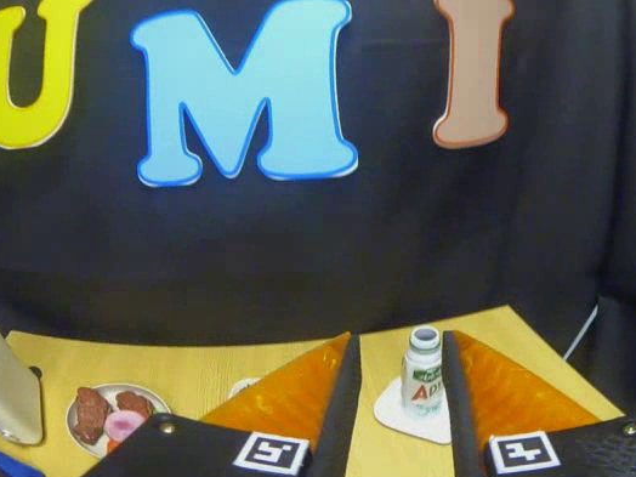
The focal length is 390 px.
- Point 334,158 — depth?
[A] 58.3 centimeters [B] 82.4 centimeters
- A
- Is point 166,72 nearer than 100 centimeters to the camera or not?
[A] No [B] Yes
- B
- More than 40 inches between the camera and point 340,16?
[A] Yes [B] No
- B
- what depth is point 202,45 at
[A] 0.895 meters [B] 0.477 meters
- B
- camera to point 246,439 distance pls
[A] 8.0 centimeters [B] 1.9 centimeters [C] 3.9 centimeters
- A
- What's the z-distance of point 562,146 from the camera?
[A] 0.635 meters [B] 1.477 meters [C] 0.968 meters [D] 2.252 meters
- A
